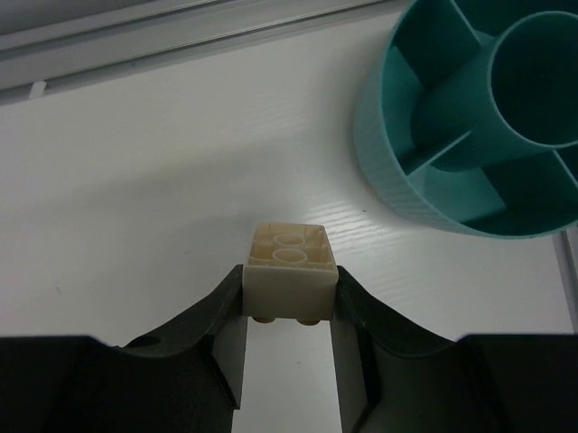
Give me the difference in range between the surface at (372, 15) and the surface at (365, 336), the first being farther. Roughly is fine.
0.21 m

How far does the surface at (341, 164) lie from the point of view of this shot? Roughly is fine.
0.27 m

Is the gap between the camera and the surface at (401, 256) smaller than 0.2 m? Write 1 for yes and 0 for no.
0

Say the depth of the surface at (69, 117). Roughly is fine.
0.26 m

